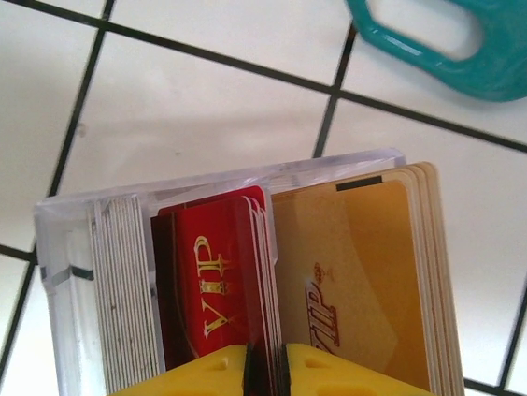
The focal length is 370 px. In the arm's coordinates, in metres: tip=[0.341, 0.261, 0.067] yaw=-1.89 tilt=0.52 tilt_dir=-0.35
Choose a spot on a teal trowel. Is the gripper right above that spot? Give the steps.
Teal trowel: at (436, 48)
Going straight down, the gripper lands at: (266, 365)
Error right in the picture ≈ 0.075 m
Error up in the picture ≈ 0.111 m
Picture right, in the arm's axes = (cos(yaw), sin(yaw)) = (cos(-1.89), sin(-1.89)) = (-0.314, -0.949)
Picture up, in the arm's axes = (-sin(yaw), cos(yaw)) = (0.949, -0.314)
Move = error right × picture right + error up × picture up = 0.075 × (-0.314, -0.949) + 0.111 × (0.949, -0.314) = (0.082, -0.106) m
New position = tip + move = (0.341, 0.261) + (0.082, -0.106) = (0.423, 0.155) m
Distance to move = √(0.082² + (-0.106)²) = 0.134 m
Lined up (within 0.02 m)? 0.134 ≥ 0.02, so no
